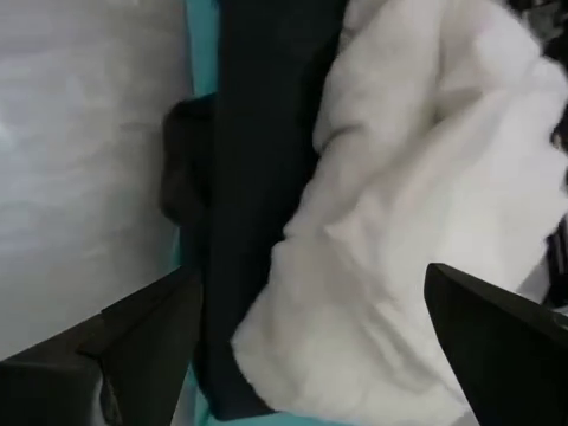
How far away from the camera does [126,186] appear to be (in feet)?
0.64

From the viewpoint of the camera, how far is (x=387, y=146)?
6.56 inches

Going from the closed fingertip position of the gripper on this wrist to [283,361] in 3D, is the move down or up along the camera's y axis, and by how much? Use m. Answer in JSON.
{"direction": "down", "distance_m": 0.042}

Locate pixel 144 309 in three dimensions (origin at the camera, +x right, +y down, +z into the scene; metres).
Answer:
(-0.028, 0.019, 0.076)

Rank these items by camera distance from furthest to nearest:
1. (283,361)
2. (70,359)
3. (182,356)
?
(283,361) → (182,356) → (70,359)

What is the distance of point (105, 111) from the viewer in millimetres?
189

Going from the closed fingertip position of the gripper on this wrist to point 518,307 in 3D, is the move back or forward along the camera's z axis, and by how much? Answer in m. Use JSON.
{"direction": "back", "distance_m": 0.033}

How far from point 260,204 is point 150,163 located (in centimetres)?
7.1

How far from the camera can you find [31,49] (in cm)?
16.8

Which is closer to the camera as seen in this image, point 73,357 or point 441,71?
point 73,357

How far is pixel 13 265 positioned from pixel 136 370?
0.13 meters

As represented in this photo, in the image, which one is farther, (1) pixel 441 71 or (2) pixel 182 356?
(1) pixel 441 71

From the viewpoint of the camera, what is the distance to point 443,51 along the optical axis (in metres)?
0.18

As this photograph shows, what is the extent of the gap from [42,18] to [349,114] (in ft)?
0.48

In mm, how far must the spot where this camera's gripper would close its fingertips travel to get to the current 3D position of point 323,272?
52

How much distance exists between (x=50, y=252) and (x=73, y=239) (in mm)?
11

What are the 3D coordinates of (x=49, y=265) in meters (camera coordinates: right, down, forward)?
(-0.107, 0.024, 0.171)

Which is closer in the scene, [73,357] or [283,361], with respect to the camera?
[73,357]

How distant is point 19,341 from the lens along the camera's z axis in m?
0.16

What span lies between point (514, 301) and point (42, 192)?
0.18 metres

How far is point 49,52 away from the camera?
0.17 metres

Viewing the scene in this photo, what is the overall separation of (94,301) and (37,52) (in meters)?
0.12

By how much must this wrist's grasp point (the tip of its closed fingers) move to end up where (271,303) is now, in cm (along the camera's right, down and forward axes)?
(-1.4, 1.9, 5.6)

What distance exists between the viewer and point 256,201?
0.576ft

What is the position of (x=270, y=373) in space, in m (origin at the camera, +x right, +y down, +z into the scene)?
(-0.006, 0.069, 0.163)

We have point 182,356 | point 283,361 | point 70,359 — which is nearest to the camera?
point 70,359

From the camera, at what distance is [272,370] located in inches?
6.40
